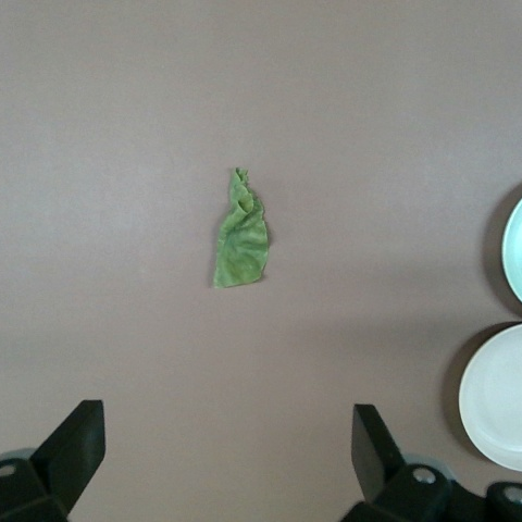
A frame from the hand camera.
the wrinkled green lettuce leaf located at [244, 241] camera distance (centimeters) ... 53.3
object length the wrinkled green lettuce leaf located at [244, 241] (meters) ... 0.123
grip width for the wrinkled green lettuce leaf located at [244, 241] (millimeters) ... 58
